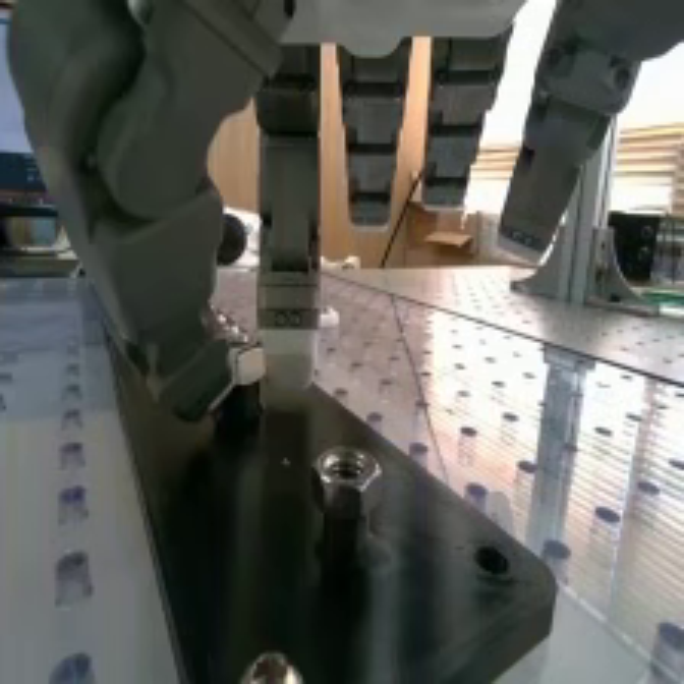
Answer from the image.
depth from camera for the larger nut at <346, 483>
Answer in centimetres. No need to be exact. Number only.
8

